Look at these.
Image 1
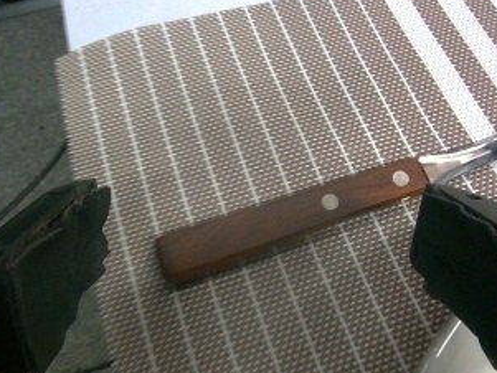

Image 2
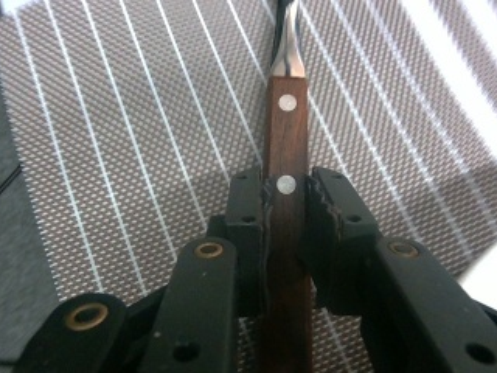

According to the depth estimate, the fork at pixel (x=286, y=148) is 9.6 centimeters from the camera.
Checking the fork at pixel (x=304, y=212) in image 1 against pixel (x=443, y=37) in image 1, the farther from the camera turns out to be pixel (x=443, y=37) in image 1.
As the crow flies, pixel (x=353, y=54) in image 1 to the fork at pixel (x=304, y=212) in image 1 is 7.7 centimeters.
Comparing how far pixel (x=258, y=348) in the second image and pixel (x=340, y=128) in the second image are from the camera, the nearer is pixel (x=258, y=348) in the second image.
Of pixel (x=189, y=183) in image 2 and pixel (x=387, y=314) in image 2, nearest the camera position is pixel (x=387, y=314) in image 2.
